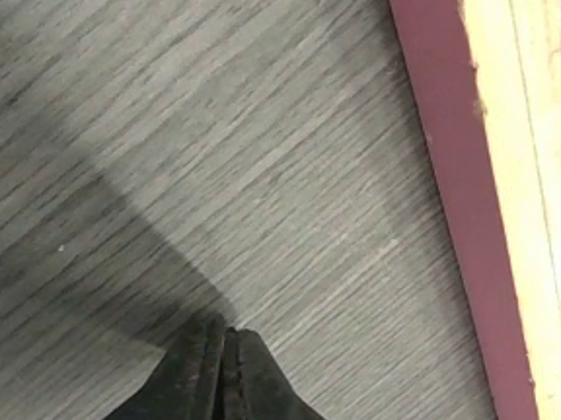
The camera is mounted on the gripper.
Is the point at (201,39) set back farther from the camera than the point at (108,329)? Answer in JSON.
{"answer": false}
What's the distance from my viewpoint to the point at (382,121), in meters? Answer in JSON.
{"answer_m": 0.140}
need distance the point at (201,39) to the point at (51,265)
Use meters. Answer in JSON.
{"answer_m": 0.040}
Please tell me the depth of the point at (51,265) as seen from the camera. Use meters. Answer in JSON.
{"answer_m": 0.125}
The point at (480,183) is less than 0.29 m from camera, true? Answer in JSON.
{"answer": true}
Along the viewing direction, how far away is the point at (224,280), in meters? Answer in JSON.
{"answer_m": 0.143}
